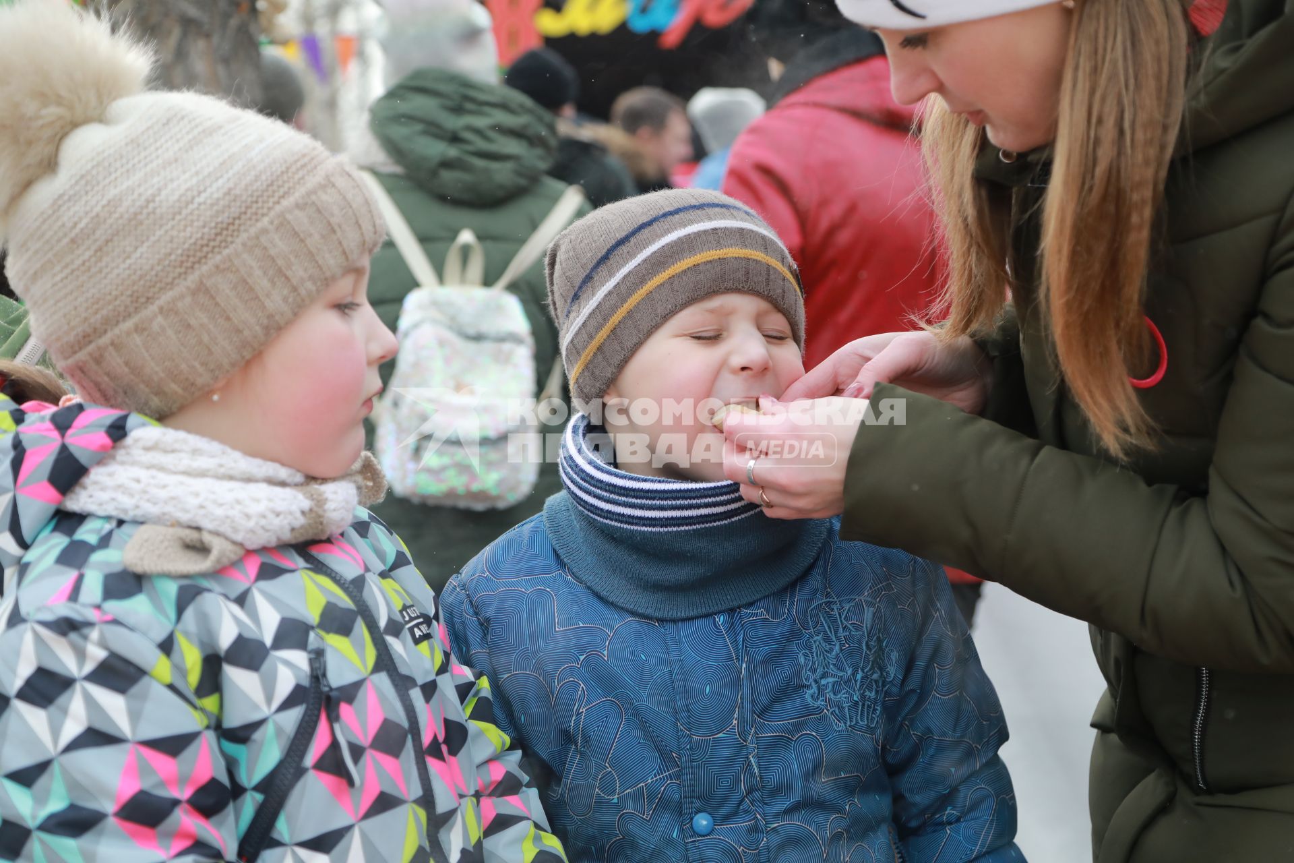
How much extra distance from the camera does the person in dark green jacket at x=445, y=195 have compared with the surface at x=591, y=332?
about 0.53 m
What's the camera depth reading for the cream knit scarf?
about 1.21 m
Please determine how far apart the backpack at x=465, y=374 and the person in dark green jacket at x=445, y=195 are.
about 0.24 m
